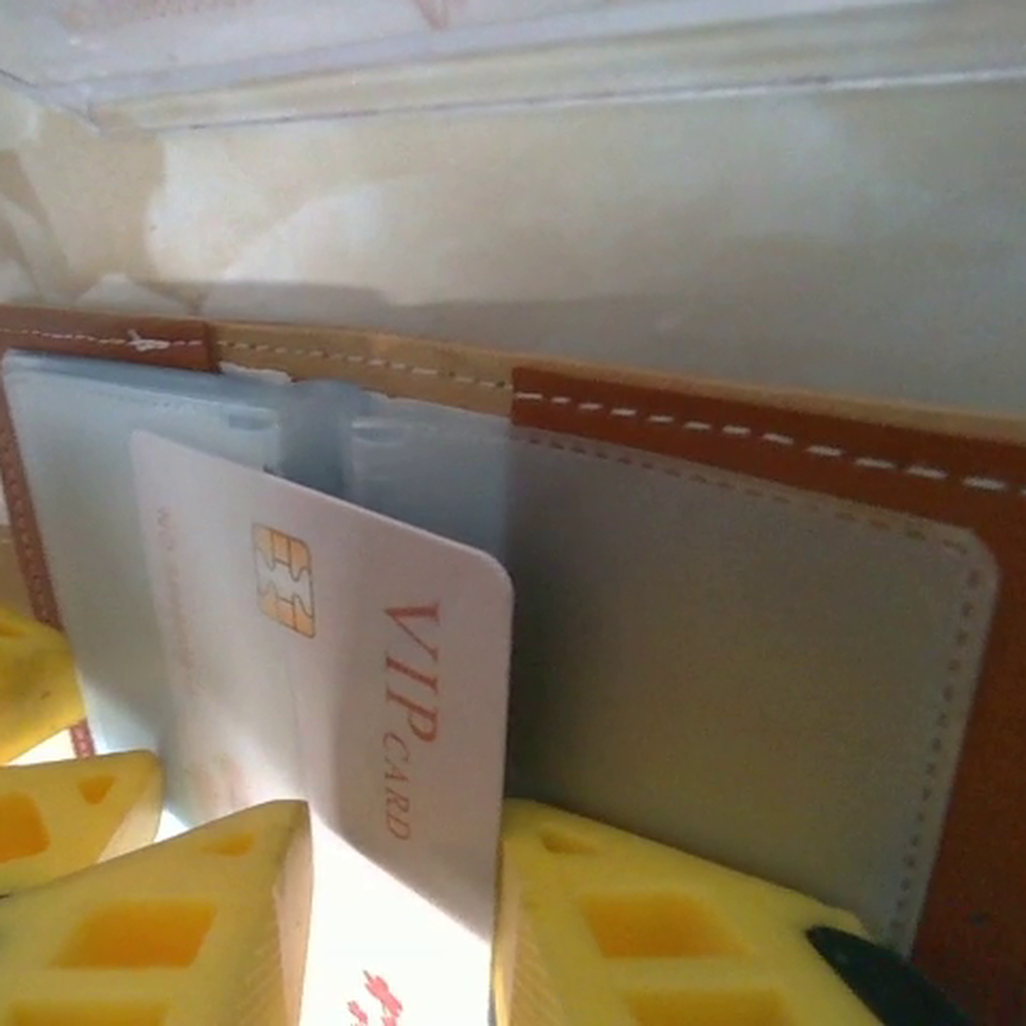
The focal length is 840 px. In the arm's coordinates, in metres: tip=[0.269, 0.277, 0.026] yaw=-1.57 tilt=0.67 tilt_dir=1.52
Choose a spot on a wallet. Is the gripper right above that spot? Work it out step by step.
Wallet: at (794, 618)
Spot straight below the gripper: (399, 839)
Error right in the picture: about 0.033 m
Error up in the picture: about 0.037 m
Picture right, in the arm's axes = (cos(yaw), sin(yaw)) = (cos(-1.57), sin(-1.57)) = (0.001, -1.000)
Picture up, in the arm's axes = (-sin(yaw), cos(yaw)) = (1.000, 0.001)
Move = error right * picture right + error up * picture up = 0.033 * (0.001, -1.000) + 0.037 * (1.000, 0.001) = (0.037, -0.033) m
Target = tip + move = (0.269, 0.277) + (0.037, -0.033) = (0.306, 0.244) m
Length of the move = sqrt(0.037^2 + (-0.033)^2) = 0.050 m
Lined up (within 0.02 m)? 0.050 >= 0.02, so no
